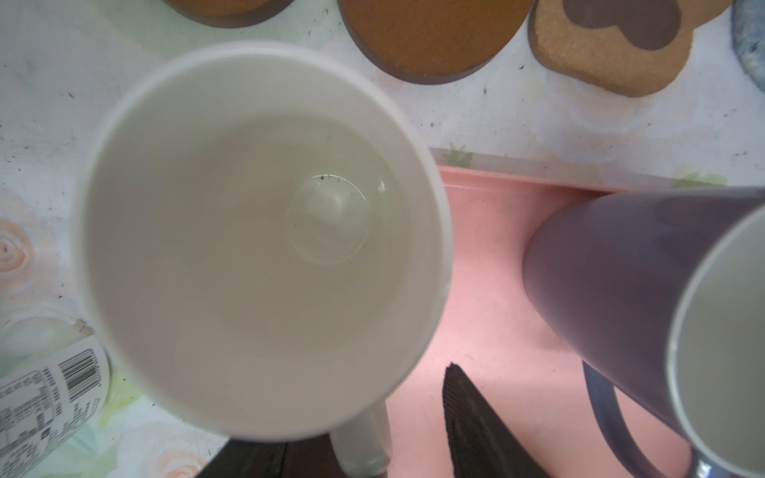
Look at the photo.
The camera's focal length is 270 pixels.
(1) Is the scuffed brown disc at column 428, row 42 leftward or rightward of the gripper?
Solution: Right.
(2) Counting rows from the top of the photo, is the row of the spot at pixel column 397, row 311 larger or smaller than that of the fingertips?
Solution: Smaller.
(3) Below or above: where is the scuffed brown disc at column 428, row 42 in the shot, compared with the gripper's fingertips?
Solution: Above.
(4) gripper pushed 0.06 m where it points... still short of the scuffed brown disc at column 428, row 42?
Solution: Yep.
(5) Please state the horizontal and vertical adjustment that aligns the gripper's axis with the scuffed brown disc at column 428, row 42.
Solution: Right: 0.029 m; up: 0.108 m.
